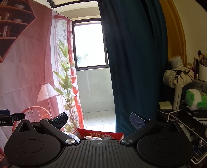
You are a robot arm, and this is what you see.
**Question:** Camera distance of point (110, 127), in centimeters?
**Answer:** 158.0 cm

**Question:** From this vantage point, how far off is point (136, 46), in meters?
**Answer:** 0.424 m

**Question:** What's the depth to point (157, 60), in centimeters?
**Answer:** 41.4 cm

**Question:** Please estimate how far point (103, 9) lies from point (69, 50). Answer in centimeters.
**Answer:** 66.7 cm

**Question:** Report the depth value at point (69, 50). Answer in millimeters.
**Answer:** 1001 mm

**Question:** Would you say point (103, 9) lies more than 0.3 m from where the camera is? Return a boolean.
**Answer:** True

